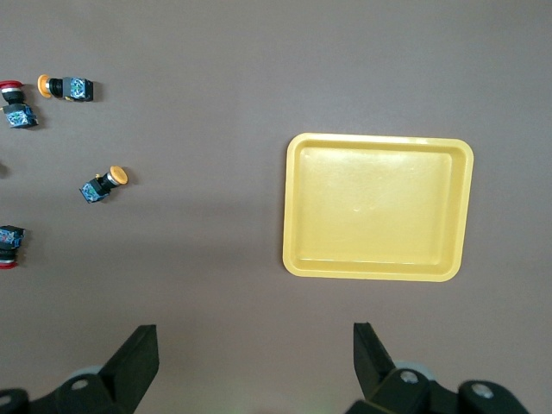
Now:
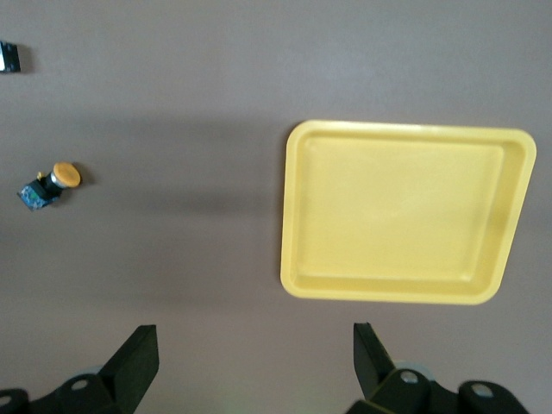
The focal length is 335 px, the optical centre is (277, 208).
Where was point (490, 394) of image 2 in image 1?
on the gripper
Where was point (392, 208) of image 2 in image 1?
[370, 202]
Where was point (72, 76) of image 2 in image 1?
[129, 103]
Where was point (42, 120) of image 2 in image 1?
[104, 135]
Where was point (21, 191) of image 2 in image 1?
[83, 188]
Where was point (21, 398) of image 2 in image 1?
on the gripper
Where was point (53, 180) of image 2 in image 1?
[109, 178]
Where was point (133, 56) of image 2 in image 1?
[175, 89]
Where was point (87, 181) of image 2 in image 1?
[132, 182]
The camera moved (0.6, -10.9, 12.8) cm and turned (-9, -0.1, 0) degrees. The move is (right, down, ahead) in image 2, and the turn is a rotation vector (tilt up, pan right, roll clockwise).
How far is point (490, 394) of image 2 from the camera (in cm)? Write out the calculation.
Same point in image 1: it moves with the camera, so can't triangulate
Depth by eye ≈ 9.2 cm
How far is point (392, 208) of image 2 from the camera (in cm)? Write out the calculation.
Same point in image 1: (370, 202)
Lens distortion: small
Corrected for the turn = (370, 202) rotated by (9, 0.1, 0) degrees = (372, 149)
Disparity in y = 149 - 208 = -59 px
Pixels from centre = 149 - 208 = -59 px
Depth = (focal length · move down - pixels from centre · move ahead) / disparity = (335 · (-10.9) - (-59) · 12.8) / (-59) = (-3651.5 - (-755.2)) / (-59) = -2896.3 / (-59) = 49.1 cm
